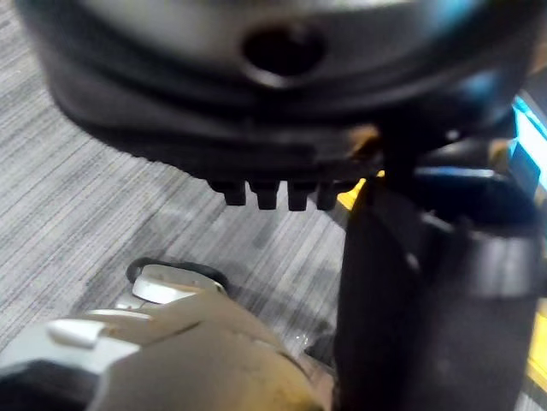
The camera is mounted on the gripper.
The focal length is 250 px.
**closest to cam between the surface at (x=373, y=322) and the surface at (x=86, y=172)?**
It's the surface at (x=373, y=322).

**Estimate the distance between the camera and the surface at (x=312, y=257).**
It's 0.645 m away.

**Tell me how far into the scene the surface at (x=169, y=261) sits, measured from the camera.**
Close to 0.527 m.

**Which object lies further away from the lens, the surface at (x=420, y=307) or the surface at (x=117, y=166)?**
The surface at (x=117, y=166) sits farther back.

